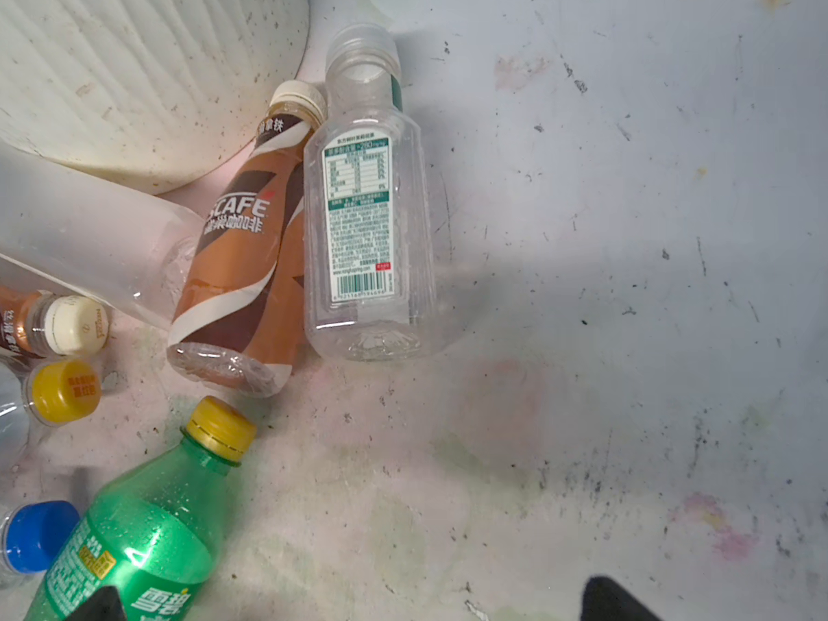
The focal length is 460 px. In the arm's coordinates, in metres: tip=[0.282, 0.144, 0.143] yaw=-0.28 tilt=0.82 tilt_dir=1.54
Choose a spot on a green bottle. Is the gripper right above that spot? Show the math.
Green bottle: pixel (147, 537)
Going straight down, the gripper lands at: (416, 548)
Offset right in the image ≈ -0.102 m
Offset up in the image ≈ 0.007 m
Image right, in the arm's axes = (cos(yaw), sin(yaw)) = (cos(-0.28), sin(-0.28)) = (0.961, -0.276)
Image up, in the arm's axes = (-sin(yaw), cos(yaw)) = (0.276, 0.961)
Move = offset right × image right + offset up × image up = -0.102 × (0.961, -0.276) + 0.007 × (0.276, 0.961) = (-0.096, 0.035) m
Target = tip + move = (0.282, 0.144) + (-0.096, 0.035) = (0.186, 0.179) m
Distance to move = √((-0.096)² + 0.035²) = 0.102 m
Lined up (within 0.02 m)? 0.102 ≥ 0.02, so no
